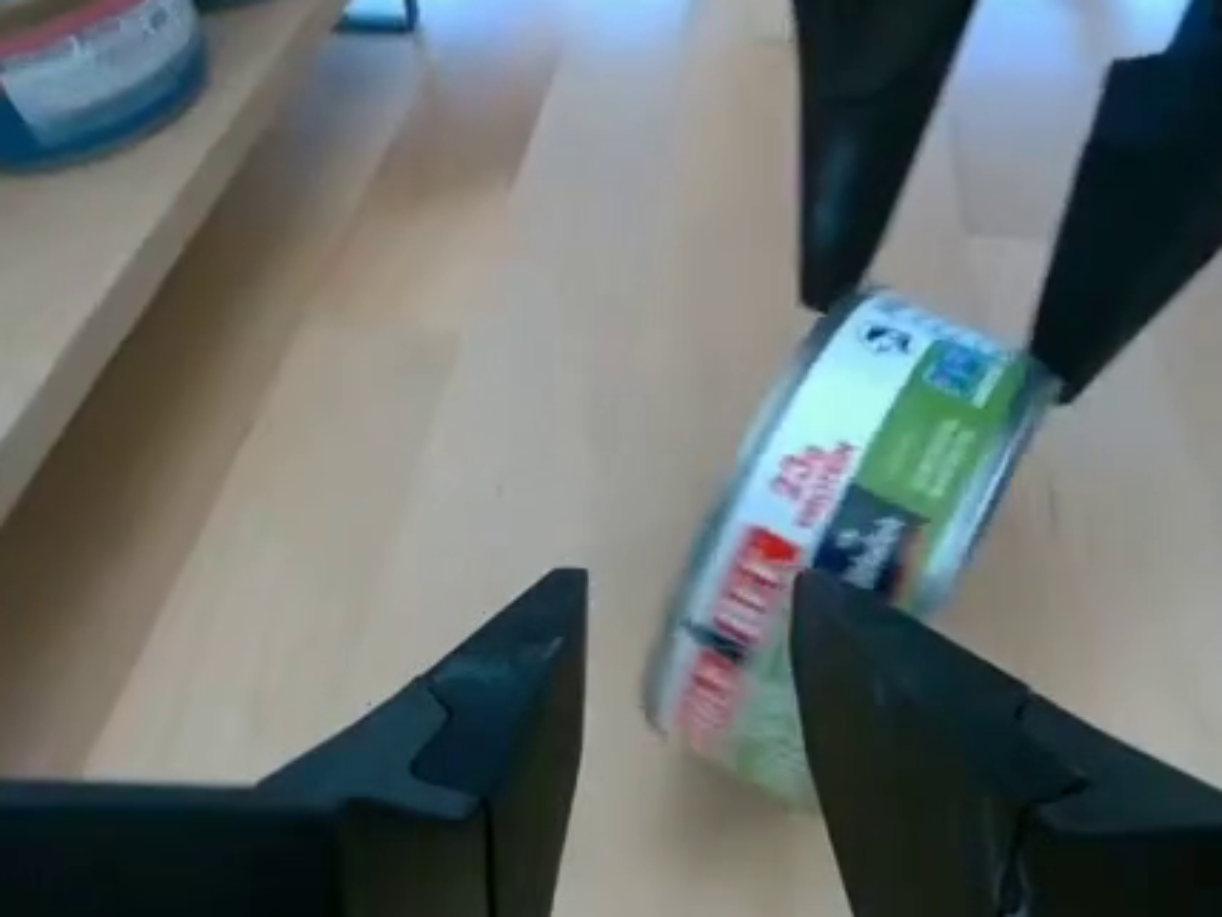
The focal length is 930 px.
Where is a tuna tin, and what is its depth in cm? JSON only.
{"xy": [900, 415], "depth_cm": 11.9}
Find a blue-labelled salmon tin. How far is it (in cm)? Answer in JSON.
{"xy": [38, 69], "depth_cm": 20.5}
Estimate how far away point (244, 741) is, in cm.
17.8
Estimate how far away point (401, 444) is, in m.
0.22
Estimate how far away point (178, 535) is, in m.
0.21
